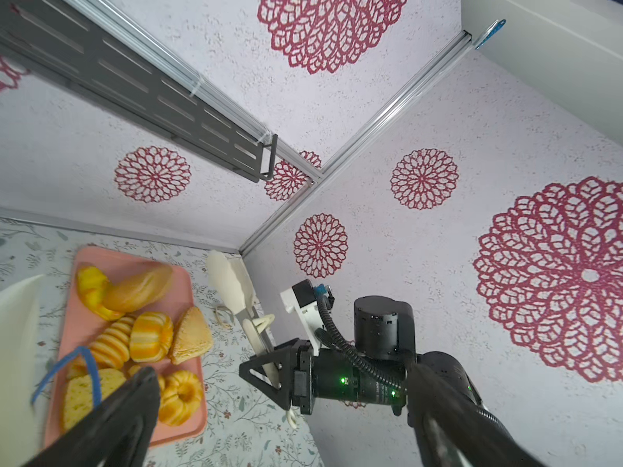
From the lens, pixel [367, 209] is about 32.6 in away.
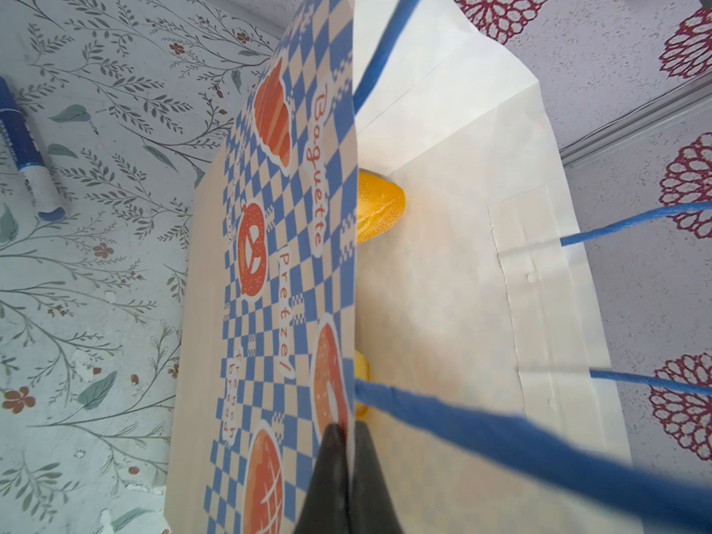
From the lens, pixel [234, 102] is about 15.5 in away.
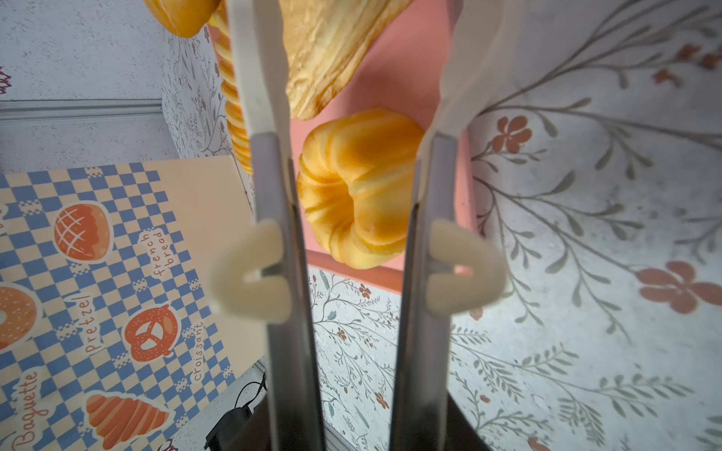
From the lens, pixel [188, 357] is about 11.7 in away.
